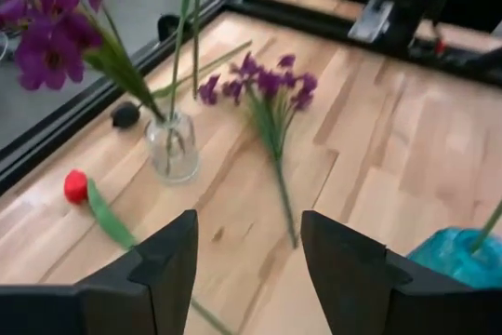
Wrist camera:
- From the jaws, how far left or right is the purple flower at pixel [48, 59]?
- left by 11.7 centimetres
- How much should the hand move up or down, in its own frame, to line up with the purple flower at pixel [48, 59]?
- up by 5.7 centimetres
